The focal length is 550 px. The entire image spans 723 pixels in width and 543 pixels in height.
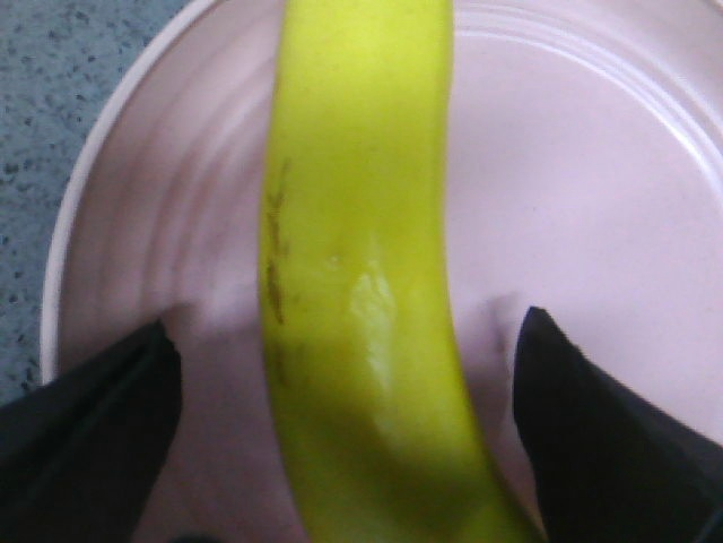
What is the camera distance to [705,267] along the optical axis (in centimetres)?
15.0

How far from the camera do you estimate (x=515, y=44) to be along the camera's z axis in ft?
0.49

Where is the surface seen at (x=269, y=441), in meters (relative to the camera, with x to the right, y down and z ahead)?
(-0.022, 0.045, 0.129)

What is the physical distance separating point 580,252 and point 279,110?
90 mm

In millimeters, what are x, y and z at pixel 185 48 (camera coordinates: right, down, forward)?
(-38, -43, 121)

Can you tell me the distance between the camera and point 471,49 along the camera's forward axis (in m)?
0.15

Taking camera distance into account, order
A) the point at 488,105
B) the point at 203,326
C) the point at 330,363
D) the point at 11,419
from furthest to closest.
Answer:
1. the point at 488,105
2. the point at 203,326
3. the point at 330,363
4. the point at 11,419

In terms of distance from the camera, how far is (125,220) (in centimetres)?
12.2

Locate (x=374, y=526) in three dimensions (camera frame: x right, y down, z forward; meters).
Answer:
(0.002, 0.048, 0.097)

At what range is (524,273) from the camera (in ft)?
0.48

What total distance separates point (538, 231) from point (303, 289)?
0.253 ft

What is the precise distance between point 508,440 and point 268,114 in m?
0.10

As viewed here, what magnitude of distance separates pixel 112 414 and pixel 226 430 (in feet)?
0.16

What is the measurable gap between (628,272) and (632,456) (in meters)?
0.08

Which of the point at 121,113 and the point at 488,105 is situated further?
the point at 488,105

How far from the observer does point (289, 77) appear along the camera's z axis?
0.11 meters

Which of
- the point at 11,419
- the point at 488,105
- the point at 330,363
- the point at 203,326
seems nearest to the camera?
the point at 11,419

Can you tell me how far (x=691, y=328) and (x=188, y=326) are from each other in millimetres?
129

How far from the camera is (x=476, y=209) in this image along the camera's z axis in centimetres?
14.8

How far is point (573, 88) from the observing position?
6.04 inches

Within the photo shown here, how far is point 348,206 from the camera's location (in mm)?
99

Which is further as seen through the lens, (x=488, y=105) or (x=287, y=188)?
(x=488, y=105)
